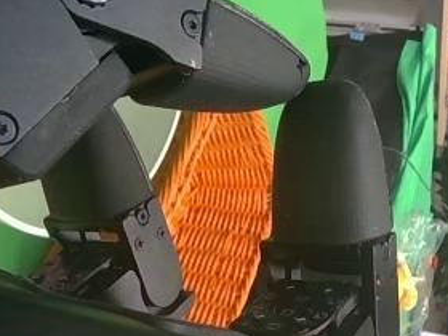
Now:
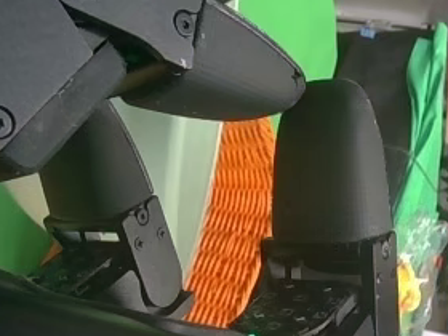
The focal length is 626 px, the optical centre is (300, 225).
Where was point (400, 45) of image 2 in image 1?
[390, 47]
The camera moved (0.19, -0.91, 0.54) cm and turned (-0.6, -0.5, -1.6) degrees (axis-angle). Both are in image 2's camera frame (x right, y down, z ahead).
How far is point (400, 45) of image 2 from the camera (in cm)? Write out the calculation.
In image 1: (390, 47)
Lens distortion: small
With the camera's turn undone = (390, 47) rotated by (0.6, 0.5, 1.6) degrees = (401, 42)
Disparity in y = 42 − 45 = -3 px, too small to triangulate
Estimated depth ≈ 137.4 cm
